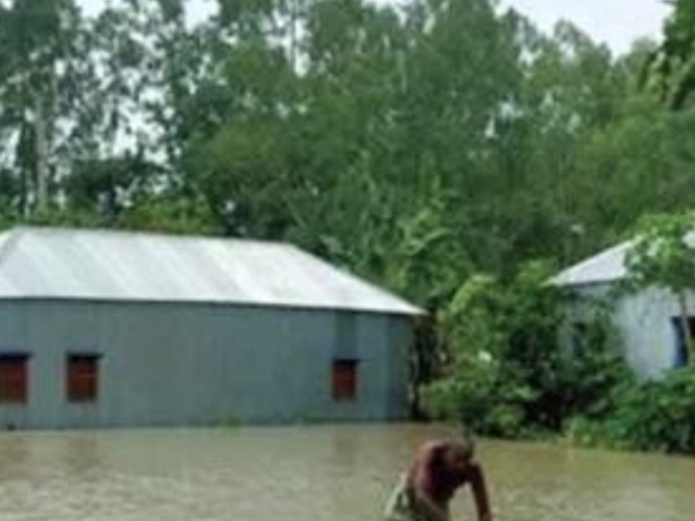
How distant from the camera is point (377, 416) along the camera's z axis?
33788mm

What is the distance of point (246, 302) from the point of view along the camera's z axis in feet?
104

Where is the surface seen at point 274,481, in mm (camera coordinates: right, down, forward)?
(-836, 2521, 20603)

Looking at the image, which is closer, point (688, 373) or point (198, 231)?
point (688, 373)

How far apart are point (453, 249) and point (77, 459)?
14.3 metres

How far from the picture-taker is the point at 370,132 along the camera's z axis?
1720 inches

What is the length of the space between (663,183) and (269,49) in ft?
38.6

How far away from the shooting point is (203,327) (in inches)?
1236

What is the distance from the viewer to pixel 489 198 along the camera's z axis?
142 ft

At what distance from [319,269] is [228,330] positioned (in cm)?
372

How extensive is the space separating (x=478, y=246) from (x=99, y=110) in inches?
591

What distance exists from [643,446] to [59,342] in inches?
376

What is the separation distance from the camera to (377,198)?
133 ft

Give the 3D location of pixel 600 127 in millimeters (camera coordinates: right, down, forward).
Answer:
(6305, -3301, 45614)

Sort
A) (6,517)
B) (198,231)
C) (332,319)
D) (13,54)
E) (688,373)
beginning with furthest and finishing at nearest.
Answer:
(13,54), (198,231), (332,319), (688,373), (6,517)

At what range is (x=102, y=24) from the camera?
172ft

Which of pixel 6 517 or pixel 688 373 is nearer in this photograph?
pixel 6 517

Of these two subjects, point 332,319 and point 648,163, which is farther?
point 648,163

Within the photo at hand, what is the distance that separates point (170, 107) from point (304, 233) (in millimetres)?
9417

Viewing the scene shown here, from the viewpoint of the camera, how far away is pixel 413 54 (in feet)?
144

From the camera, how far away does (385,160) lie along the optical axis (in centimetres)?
4313

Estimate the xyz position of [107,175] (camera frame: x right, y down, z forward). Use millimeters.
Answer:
(-6549, -2301, 49609)

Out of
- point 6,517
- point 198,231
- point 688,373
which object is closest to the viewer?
point 6,517
